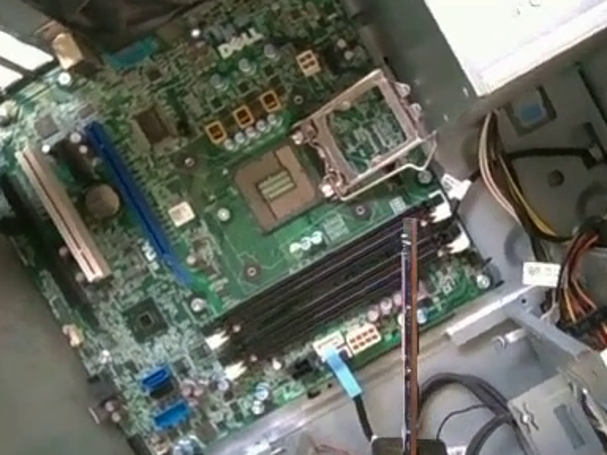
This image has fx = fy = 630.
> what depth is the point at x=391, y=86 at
Around 34.6 cm.
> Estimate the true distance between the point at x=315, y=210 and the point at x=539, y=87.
approx 15.4 cm
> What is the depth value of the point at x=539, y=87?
Around 36.9 cm.
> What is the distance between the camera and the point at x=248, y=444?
It's about 39.1 cm away.
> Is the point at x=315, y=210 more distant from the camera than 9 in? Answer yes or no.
Yes
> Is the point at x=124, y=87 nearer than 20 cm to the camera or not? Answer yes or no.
No
